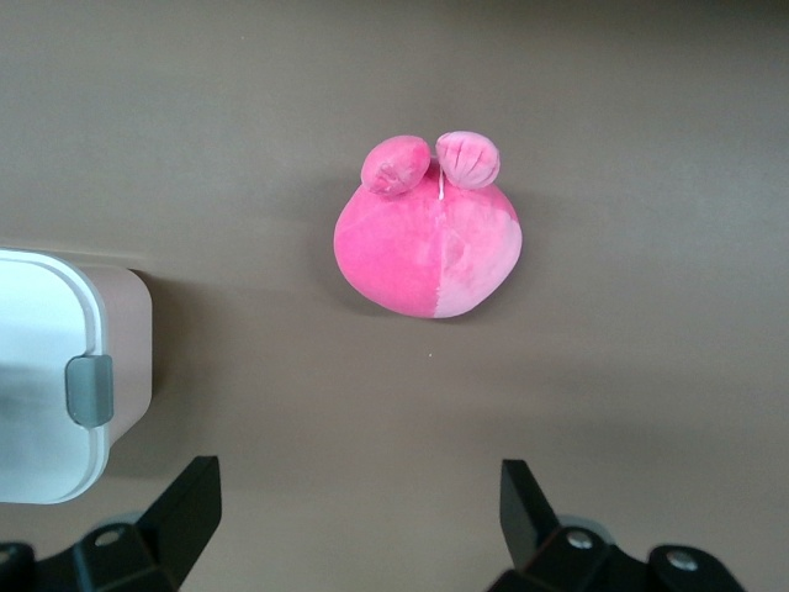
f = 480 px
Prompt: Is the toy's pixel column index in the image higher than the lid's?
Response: yes

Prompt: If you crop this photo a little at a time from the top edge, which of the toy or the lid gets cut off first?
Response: the toy

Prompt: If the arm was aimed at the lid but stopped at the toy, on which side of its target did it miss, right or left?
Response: right

